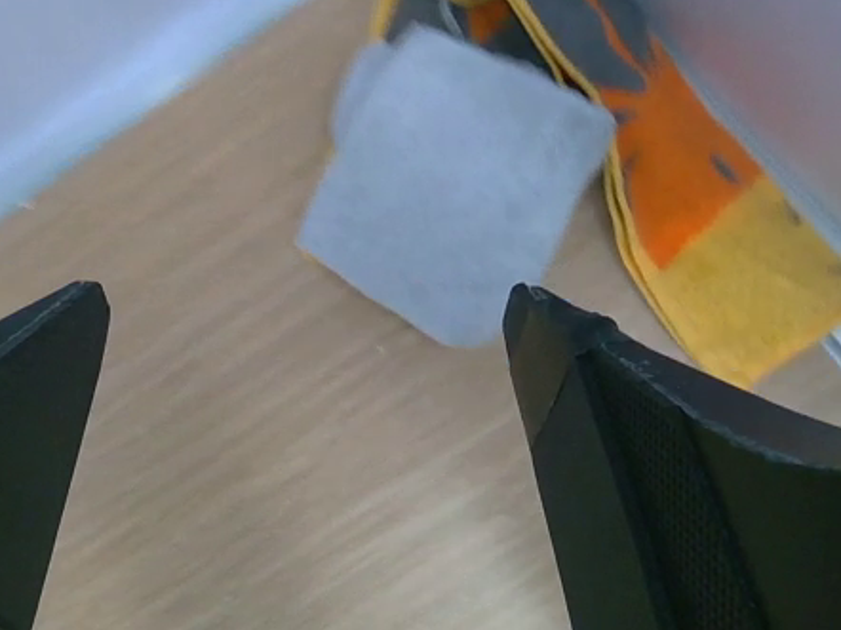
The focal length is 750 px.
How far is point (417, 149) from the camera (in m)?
0.438
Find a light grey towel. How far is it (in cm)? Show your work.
Position in the image: (467, 158)
Edges: (379, 301), (505, 60)
Apparent size = sqrt((505 - 379)**2 + (301 - 60)**2) = 272 px
True size ~ 15.9 cm
Depth = focal length * true size / apparent size = 750 * 15.9 / 272 = 43.8 cm
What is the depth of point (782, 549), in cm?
6.2
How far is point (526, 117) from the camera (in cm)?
42.5
